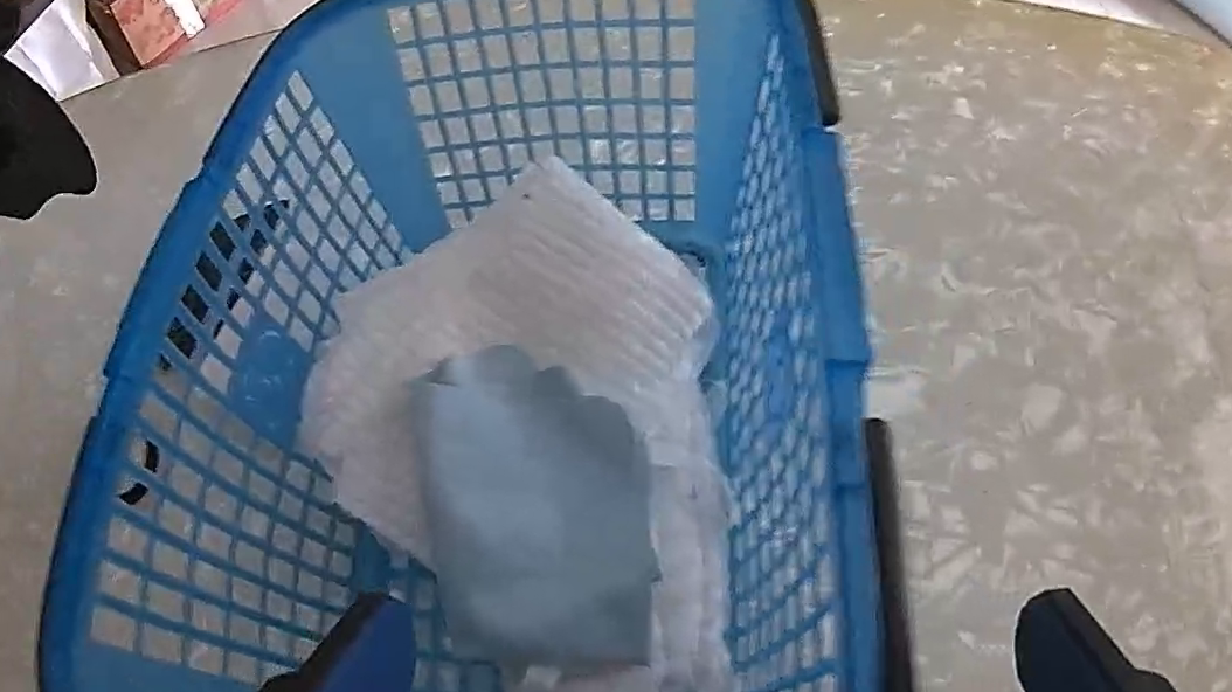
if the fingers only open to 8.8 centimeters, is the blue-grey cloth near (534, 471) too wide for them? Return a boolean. false
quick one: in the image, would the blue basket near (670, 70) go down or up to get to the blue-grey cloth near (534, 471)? down
